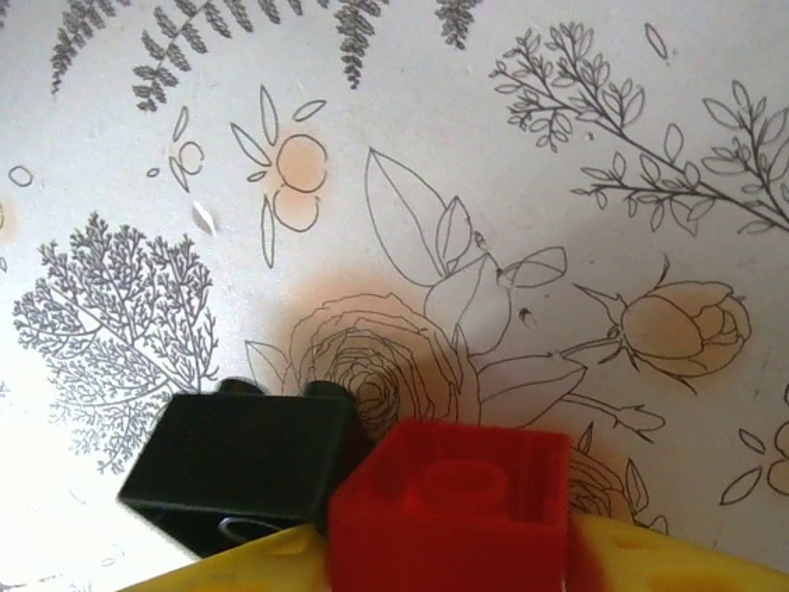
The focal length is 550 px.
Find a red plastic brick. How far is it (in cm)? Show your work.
Position in the image: (449, 521)
Edges: (331, 543), (563, 553)
Span in the image = √((563 - 331)² + (553 - 543)²) = 232 px
Real span ≈ 3.2 cm
Distance = focal length × real span / span in the image = 550 × 3.2 / 232 = 7.6 cm
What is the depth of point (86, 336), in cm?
12.2
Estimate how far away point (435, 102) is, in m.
0.091
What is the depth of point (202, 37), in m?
0.100
